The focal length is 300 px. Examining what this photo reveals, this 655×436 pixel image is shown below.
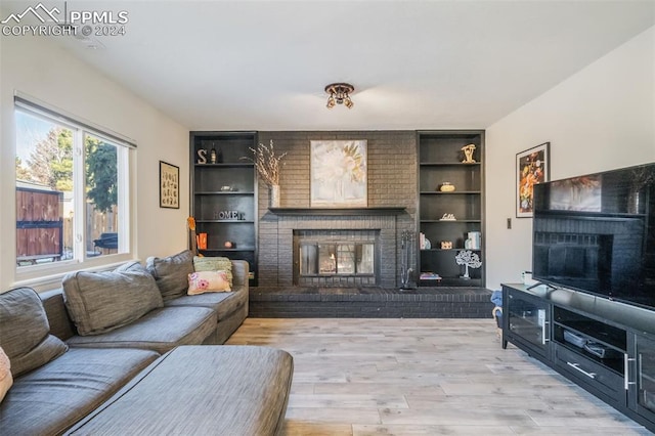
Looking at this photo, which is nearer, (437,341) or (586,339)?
(586,339)

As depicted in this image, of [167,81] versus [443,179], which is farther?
[443,179]

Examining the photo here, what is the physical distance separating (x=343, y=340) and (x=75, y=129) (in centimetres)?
293

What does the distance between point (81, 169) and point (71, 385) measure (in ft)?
5.92

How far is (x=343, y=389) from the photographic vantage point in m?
2.08

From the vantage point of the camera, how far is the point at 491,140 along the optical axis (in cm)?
403

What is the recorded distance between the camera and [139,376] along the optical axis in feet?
4.68

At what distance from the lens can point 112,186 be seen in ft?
9.39

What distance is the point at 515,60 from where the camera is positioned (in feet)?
7.79

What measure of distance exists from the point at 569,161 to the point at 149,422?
134 inches

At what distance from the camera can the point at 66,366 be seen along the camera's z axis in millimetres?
1509

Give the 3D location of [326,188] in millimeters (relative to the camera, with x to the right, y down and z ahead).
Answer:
(-7, -405, 4188)

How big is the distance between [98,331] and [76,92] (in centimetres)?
180

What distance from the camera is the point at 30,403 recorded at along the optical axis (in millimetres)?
1200

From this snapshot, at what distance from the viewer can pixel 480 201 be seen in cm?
422

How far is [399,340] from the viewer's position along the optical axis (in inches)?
117

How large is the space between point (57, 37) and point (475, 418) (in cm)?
364

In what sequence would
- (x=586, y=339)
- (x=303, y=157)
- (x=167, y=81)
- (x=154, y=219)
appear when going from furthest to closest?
(x=303, y=157)
(x=154, y=219)
(x=167, y=81)
(x=586, y=339)

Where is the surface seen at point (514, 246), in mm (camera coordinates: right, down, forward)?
(2178, 328, 3521)

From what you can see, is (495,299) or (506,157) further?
(506,157)

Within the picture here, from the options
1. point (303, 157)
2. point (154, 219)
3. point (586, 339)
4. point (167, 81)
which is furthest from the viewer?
point (303, 157)

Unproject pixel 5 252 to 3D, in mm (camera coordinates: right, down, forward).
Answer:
(-1924, 205, 1805)

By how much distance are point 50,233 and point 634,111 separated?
4.22 metres
